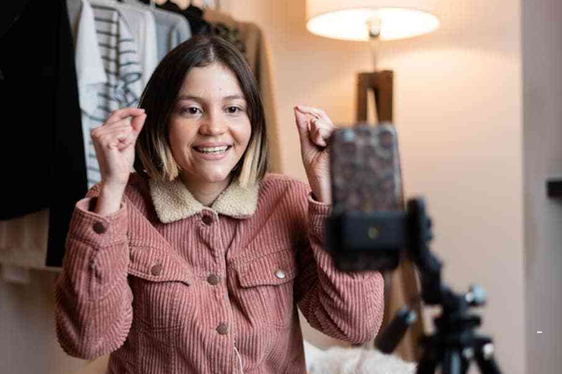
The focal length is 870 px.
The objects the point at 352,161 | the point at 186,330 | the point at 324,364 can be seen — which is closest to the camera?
the point at 352,161

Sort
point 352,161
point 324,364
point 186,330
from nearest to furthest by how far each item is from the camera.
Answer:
point 352,161, point 186,330, point 324,364

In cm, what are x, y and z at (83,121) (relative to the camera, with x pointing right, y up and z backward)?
(-45, 15, -197)

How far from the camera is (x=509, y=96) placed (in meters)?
2.32

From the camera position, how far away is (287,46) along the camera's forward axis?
271cm

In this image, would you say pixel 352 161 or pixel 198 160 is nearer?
pixel 352 161

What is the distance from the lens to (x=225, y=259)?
1.31 meters

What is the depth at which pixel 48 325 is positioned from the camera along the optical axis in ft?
7.76

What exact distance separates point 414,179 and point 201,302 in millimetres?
1349

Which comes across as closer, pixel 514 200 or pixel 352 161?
pixel 352 161

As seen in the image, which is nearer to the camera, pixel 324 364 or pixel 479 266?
pixel 324 364

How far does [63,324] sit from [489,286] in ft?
4.74

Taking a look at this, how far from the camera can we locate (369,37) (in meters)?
2.32

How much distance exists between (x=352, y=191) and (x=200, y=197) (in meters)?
0.73

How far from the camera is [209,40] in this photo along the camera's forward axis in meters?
1.35

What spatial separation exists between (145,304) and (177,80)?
339 mm

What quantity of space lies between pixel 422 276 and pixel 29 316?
187 centimetres

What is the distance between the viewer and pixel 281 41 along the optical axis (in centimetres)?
271

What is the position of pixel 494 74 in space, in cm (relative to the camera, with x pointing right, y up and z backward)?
(57, 30, -235)

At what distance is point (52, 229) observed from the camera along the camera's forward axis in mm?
1869

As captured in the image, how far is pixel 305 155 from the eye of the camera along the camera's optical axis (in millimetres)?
1222

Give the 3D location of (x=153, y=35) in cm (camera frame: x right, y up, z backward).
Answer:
(-30, 36, -209)

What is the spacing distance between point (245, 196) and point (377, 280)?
0.24 metres
